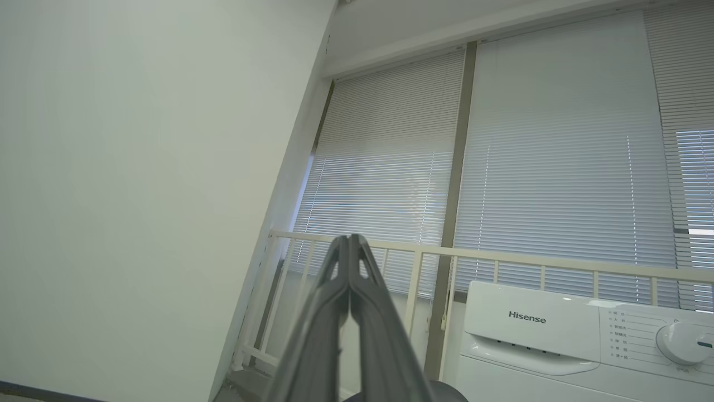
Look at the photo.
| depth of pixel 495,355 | 43.6 cm |
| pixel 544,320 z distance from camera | 41.6 cm |
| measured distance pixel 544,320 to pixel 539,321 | 0.8 cm |
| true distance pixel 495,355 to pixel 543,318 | 9.7 cm |
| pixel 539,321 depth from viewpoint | 41.8 cm |
